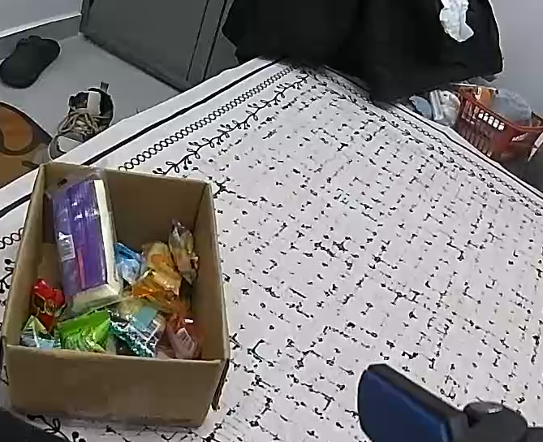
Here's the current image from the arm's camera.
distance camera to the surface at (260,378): 50.1cm.
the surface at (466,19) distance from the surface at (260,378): 81.3cm.
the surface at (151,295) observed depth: 47.3cm.
